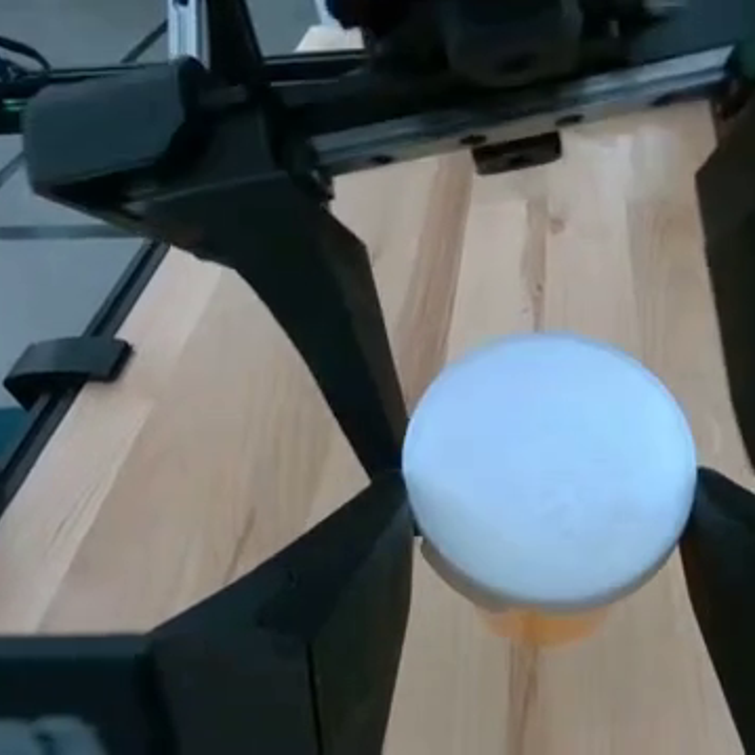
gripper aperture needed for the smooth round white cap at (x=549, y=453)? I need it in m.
0.043

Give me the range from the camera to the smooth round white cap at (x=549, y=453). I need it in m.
0.102

